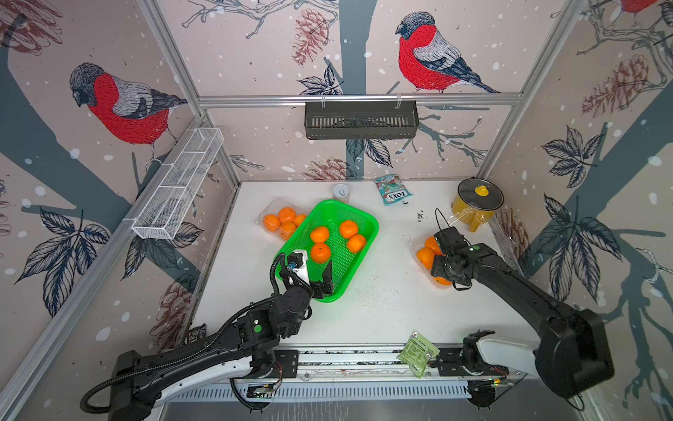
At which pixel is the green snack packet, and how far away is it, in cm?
(416, 354), 75.4 cm
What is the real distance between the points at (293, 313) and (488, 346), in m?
0.475
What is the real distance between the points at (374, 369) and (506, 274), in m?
0.468
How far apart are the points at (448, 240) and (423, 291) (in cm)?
30.3
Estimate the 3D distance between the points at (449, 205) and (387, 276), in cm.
45.3
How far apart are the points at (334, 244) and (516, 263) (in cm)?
72.3
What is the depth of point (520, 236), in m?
0.975
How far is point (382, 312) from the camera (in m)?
0.848
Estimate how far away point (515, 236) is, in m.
1.002
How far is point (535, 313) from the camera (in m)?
0.452
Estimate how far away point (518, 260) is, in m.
1.004
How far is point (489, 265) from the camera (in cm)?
55.9
